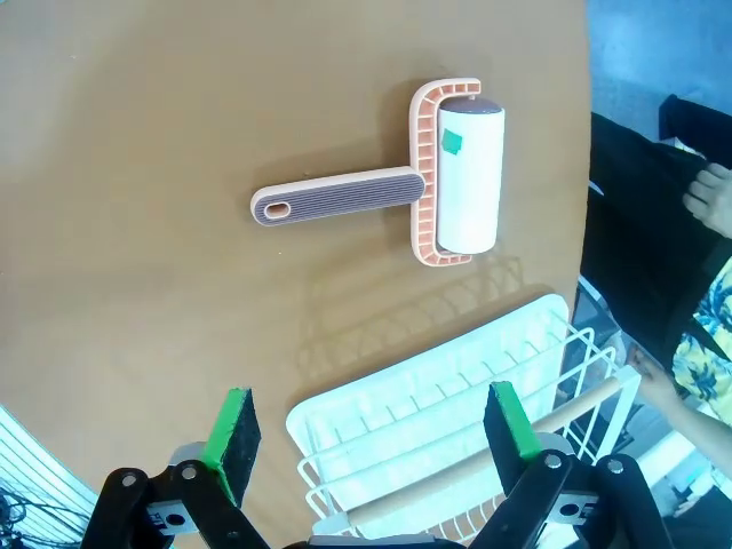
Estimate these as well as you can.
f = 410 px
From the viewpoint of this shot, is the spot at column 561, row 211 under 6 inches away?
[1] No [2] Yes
1

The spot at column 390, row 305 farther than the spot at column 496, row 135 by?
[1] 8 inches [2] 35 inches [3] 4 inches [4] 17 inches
3

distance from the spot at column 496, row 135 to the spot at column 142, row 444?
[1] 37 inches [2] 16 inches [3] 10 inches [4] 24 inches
2

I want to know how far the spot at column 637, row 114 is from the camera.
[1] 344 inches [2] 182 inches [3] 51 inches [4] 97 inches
3

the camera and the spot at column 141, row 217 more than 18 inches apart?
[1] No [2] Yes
1

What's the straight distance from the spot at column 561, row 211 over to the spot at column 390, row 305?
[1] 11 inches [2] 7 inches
2

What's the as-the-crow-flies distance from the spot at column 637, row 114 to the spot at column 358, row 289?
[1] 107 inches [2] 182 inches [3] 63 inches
3

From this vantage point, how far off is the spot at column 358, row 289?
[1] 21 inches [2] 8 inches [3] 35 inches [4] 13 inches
4

